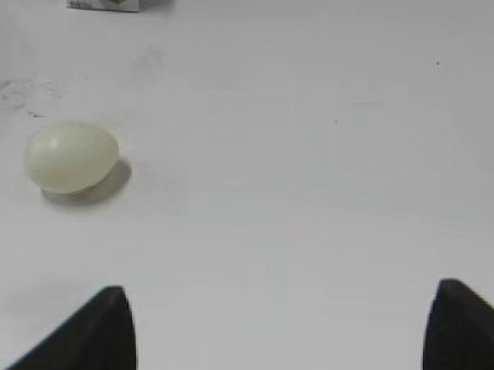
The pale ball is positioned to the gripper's left.
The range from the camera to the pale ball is 0.386 meters.
